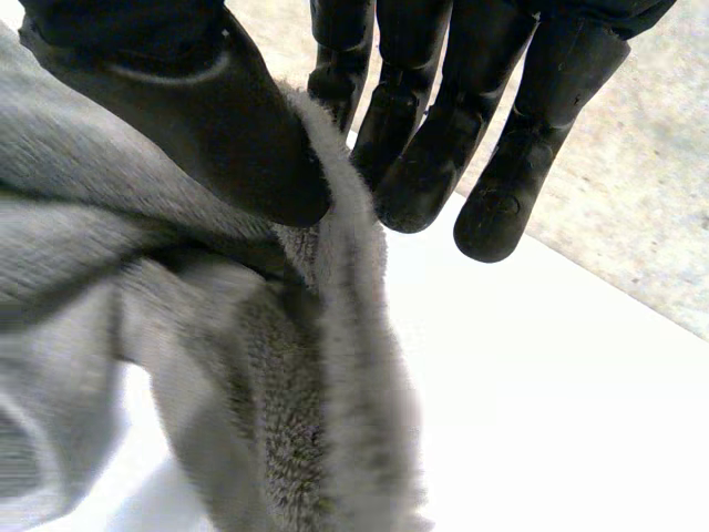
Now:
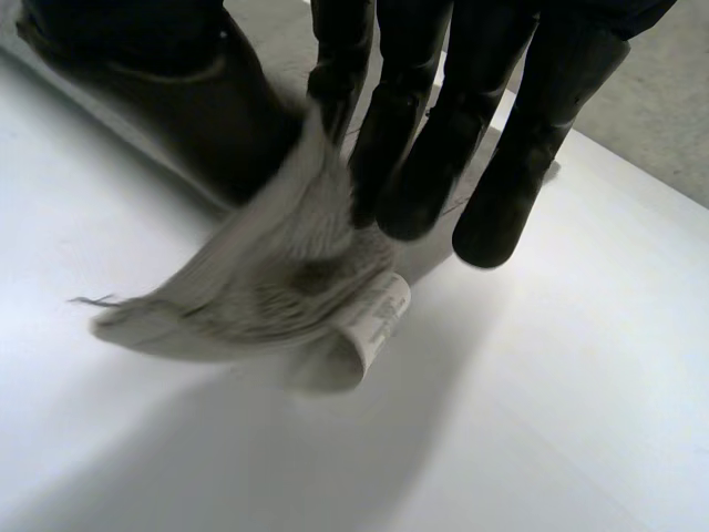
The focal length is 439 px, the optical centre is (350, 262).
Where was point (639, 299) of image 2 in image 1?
[633, 497]
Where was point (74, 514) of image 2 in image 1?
out of view
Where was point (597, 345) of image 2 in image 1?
out of view
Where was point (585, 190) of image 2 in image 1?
[542, 320]
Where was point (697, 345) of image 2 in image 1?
out of view
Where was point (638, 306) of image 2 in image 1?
[634, 511]
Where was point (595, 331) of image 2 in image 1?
out of view
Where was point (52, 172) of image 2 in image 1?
out of view
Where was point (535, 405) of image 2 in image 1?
out of view
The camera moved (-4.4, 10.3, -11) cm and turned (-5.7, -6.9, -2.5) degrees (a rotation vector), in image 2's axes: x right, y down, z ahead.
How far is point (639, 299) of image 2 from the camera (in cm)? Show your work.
In image 1: (633, 497)
Lens distortion: small
With the camera's turn undone = (633, 497) rotated by (5.7, 6.9, 2.5) degrees = (687, 474)
Shift in y = 474 - 299 = 175 px
Pixels from centre = 474 - 262 = 212 px
Depth = (focal length * move down - pixels from centre * move ahead) / shift = (439 * 10.3 - 212 * (-11)) / 175 = (4521.7 - (-2332)) / 175 = 6853.7 / 175 = 39.2 cm
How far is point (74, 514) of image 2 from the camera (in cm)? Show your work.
In image 1: out of view, so can't triangulate
Depth: about 19.3 cm
